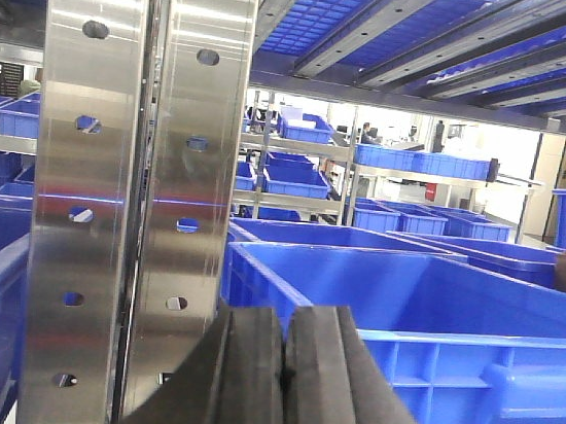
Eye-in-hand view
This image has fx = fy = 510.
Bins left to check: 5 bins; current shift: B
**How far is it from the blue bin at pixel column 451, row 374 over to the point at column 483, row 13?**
52.6 cm

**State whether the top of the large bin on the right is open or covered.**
Open at the top.

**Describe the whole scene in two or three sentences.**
Blue plastic bins of different sizes sit on and around metal shelving, with tall steel panels dotted with round holes standing on the left. The dark jaws of a gripper reach in from the bottom of the view. More shelves and bins can be seen in the background.

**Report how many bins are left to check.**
There are 5 bins left to check.

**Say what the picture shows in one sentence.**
A dark gripper is in front of blue plastic bins and metal shelving with tall, perforated steel uprights.

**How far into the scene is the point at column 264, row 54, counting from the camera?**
98.1 cm

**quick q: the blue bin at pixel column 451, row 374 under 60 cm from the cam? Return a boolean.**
True

